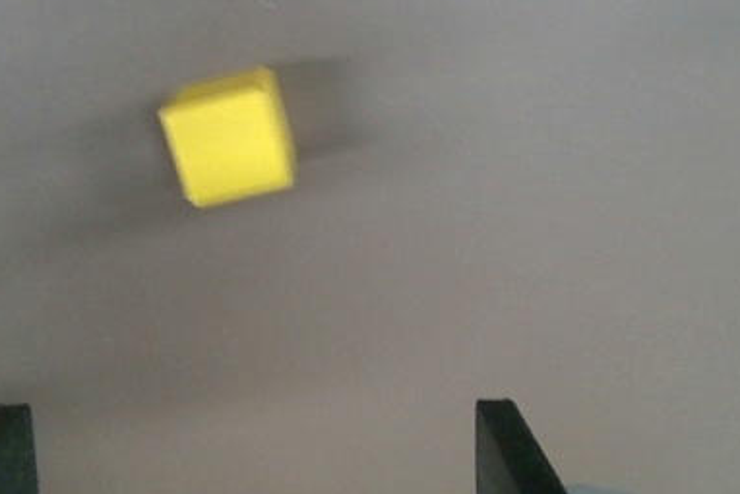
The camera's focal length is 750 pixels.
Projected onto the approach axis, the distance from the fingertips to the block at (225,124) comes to 0.200 metres.
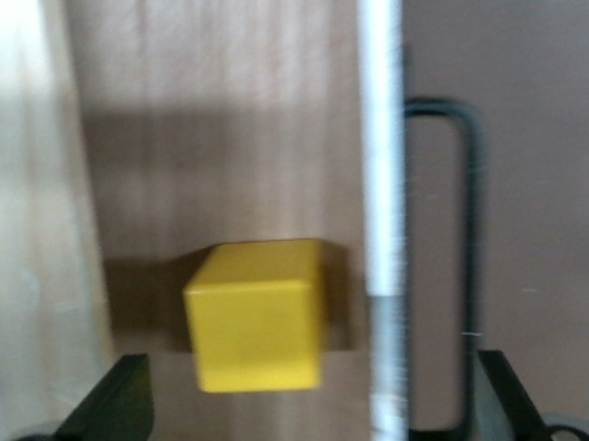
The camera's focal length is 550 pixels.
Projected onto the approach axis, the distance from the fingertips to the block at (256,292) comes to 0.051 metres.
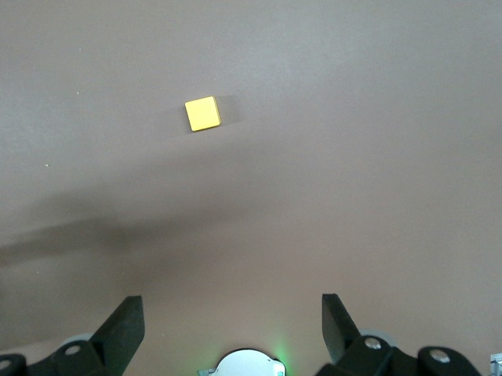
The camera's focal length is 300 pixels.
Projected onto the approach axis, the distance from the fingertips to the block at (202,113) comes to 0.391 metres.
